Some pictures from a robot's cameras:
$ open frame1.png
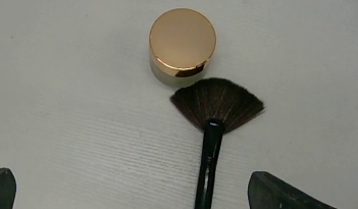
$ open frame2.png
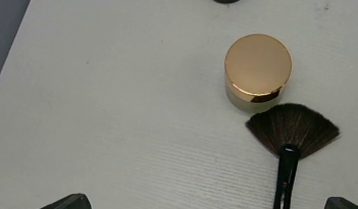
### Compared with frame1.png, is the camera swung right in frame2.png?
No

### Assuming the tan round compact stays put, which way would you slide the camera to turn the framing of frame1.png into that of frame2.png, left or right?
Left

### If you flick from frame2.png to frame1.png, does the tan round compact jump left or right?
Left

